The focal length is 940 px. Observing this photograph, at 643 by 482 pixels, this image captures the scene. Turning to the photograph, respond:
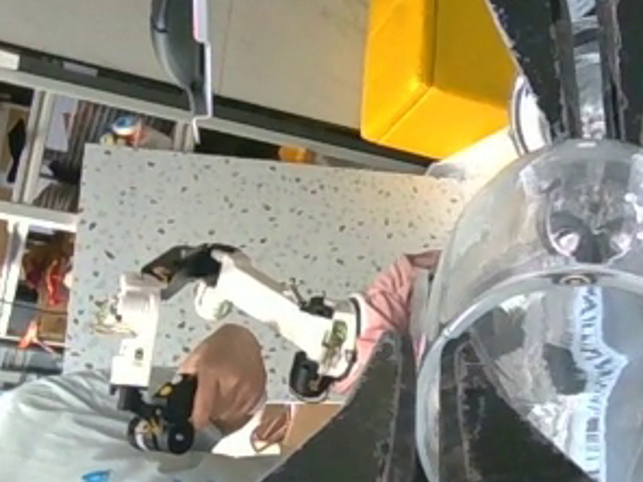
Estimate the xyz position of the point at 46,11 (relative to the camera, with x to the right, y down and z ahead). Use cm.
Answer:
(-72.3, -61.5, 261.6)

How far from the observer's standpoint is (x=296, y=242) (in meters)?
2.613

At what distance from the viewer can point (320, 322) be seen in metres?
1.036

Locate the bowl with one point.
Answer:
(596, 311)

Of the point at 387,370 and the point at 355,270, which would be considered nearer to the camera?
the point at 387,370

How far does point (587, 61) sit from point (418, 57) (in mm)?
2309

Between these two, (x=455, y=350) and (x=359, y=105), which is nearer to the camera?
(x=455, y=350)

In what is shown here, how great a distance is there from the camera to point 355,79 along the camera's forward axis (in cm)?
287.5

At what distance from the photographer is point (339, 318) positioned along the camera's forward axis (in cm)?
103.1

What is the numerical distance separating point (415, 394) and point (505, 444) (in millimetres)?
22

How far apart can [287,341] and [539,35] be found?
3.089 ft

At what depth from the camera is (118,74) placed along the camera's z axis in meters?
2.663

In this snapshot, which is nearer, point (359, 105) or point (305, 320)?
point (305, 320)

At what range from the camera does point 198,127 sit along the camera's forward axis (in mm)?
2778

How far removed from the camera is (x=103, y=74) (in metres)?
2.652

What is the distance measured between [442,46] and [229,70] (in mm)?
642

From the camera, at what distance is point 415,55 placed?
98.42 inches

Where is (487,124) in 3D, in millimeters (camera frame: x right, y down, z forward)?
(470, -325, 2583)
